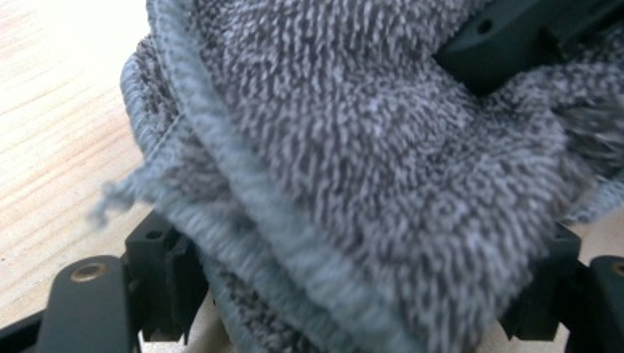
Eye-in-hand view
Depth to pixel 114,105, please.
Approx. 131 mm

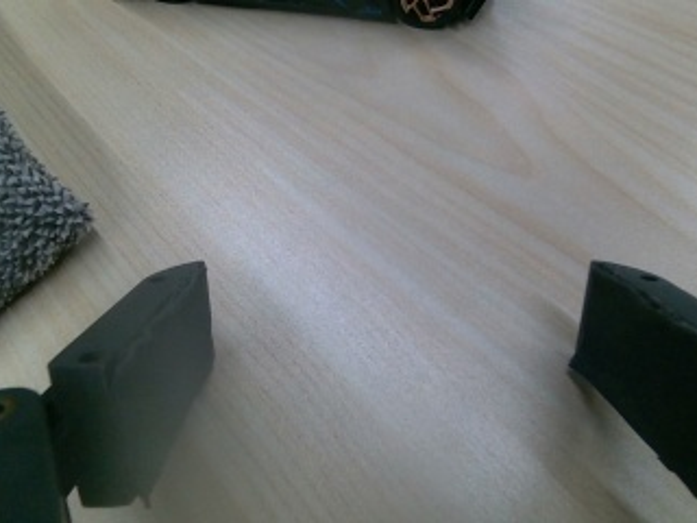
Depth to pixel 136,140, please.
Approx. 133 mm

